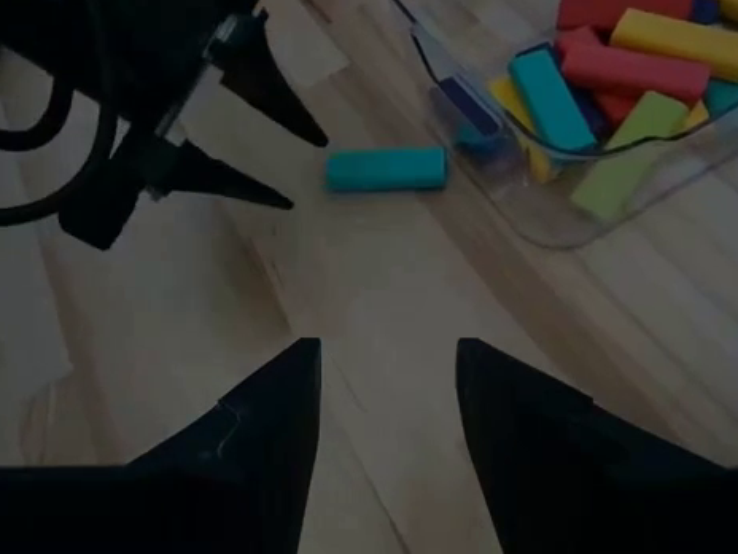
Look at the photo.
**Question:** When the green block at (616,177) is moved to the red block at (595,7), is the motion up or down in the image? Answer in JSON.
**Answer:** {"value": "up"}

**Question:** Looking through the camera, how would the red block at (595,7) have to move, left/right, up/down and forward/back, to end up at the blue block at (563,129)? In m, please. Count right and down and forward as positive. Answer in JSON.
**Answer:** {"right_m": -0.038, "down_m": 0.090, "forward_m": -0.040}

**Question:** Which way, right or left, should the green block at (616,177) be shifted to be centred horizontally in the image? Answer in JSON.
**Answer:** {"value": "left"}

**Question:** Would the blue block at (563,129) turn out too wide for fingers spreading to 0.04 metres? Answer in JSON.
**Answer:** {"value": false}

